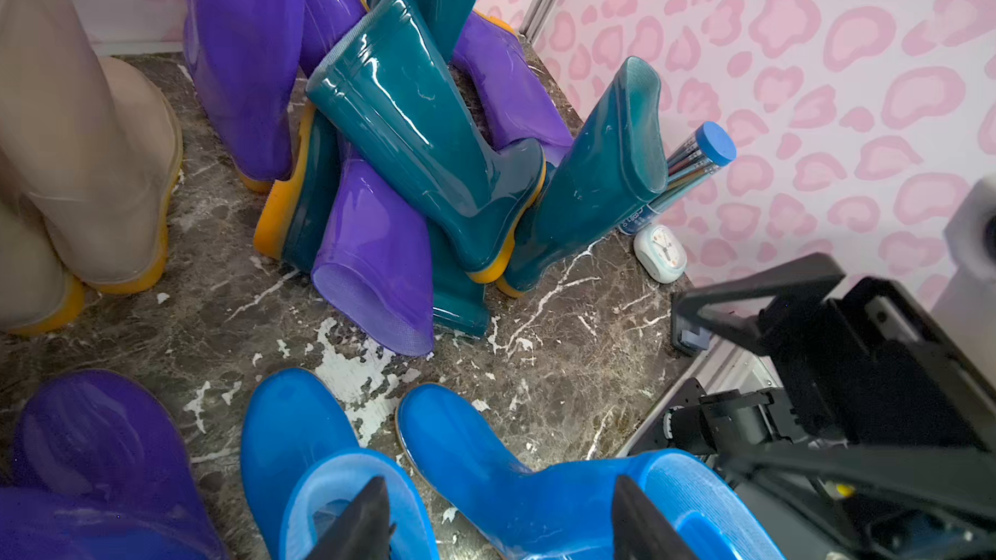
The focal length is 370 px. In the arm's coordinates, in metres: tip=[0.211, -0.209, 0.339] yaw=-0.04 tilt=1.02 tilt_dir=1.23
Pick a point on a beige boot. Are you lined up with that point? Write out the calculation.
Beige boot: pixel (82, 124)
Where the gripper would land if lowered vertically: (430, 493)
Error right in the picture: about -0.203 m
Error up in the picture: about 0.180 m
Picture right, in the arm's axes = (cos(yaw), sin(yaw)) = (cos(-0.04), sin(-0.04)) = (0.999, -0.040)
Picture up, in the arm's axes = (-sin(yaw), cos(yaw)) = (0.040, 0.999)
Move = error right * picture right + error up * picture up = -0.203 * (0.999, -0.040) + 0.180 * (0.040, 0.999) = (-0.196, 0.188) m
Goal = tip + move = (0.211, -0.209) + (-0.196, 0.188) = (0.015, -0.021) m
Distance to move = sqrt((-0.196)^2 + 0.188^2) = 0.272 m
Lined up (within 0.02 m)? 0.272 >= 0.02, so no
